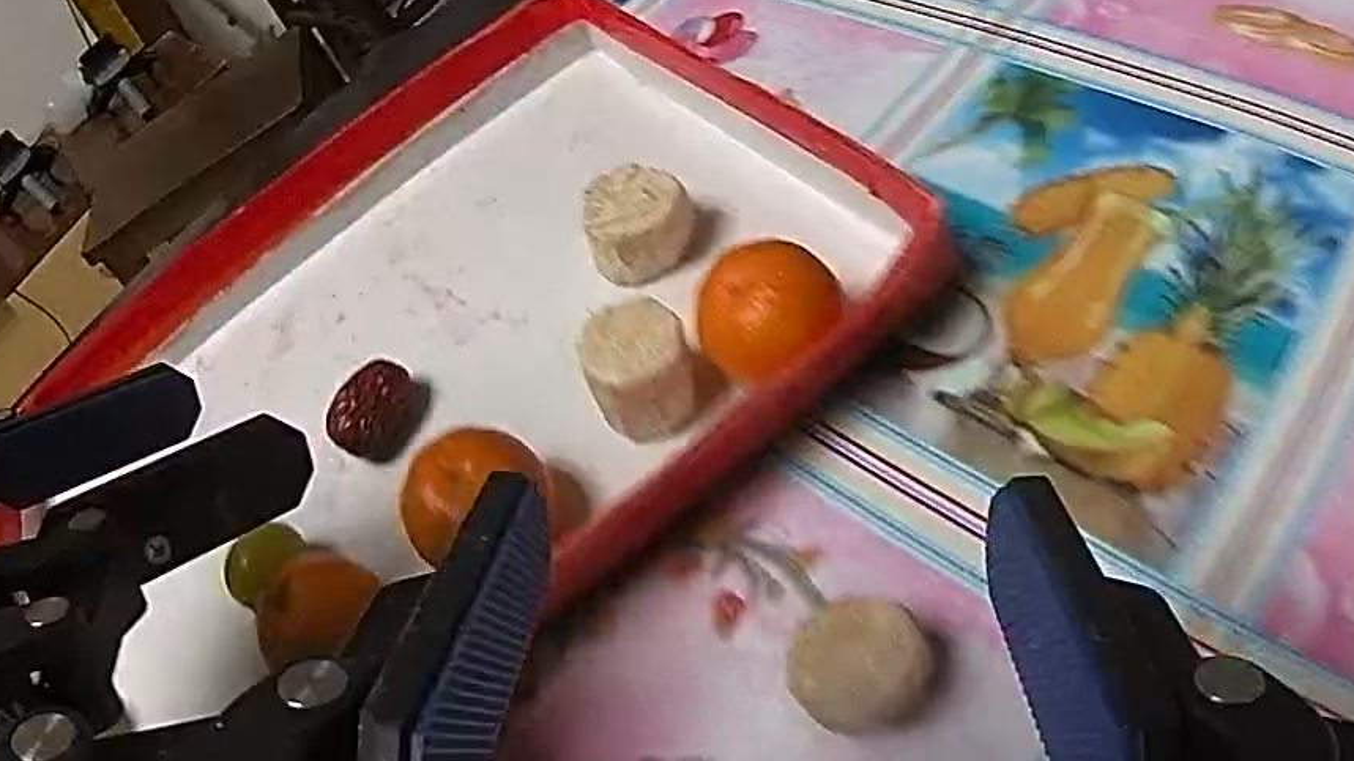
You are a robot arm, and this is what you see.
Query: Going to the tangerine @ x=311, y=607 after the orange @ x=766, y=308, would the gripper head left or right?
Result: left
Query: Poking the tangerine @ x=311, y=607 so it drifts away from the orange @ x=766, y=308: right or left side, as the camera sees it?
Result: right
Query: If the image is covered over from the top downward, is the tangerine @ x=311, y=607 hidden before the orange @ x=766, y=308?
Result: no
